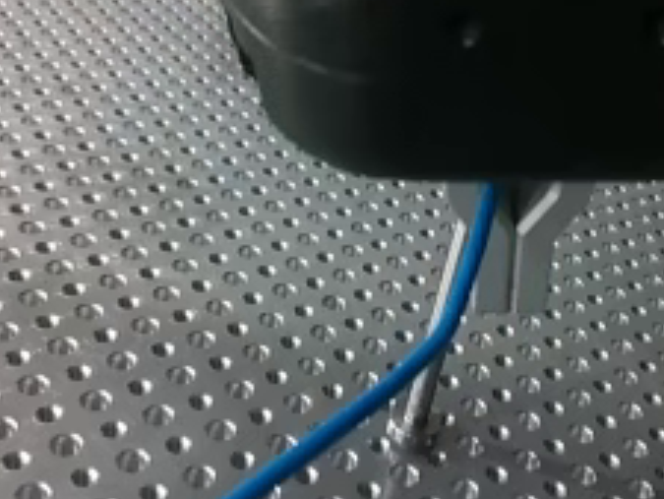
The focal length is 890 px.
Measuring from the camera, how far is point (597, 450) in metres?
0.308

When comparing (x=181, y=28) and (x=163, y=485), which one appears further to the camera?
(x=181, y=28)

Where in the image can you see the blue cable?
(326, 432)

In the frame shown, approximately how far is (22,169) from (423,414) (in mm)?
214

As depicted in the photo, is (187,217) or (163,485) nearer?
(163,485)

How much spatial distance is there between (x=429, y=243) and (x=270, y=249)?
0.074 meters

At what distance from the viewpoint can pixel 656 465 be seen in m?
0.307

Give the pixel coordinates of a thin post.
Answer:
(429,382)

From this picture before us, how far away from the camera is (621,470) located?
0.302 metres

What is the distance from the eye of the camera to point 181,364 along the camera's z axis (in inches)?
12.38

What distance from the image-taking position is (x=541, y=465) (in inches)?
11.77

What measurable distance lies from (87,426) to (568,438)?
0.525 ft

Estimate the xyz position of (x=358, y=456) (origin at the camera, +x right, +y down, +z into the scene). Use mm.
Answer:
(9, 67, 291)

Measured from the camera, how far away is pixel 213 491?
0.270m

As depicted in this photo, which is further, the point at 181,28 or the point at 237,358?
the point at 181,28

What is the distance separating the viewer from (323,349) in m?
0.332

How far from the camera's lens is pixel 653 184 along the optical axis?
502 millimetres

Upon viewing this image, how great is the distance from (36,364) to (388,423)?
0.377ft

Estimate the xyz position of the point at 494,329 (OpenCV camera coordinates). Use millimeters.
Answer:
(66, 32, 358)
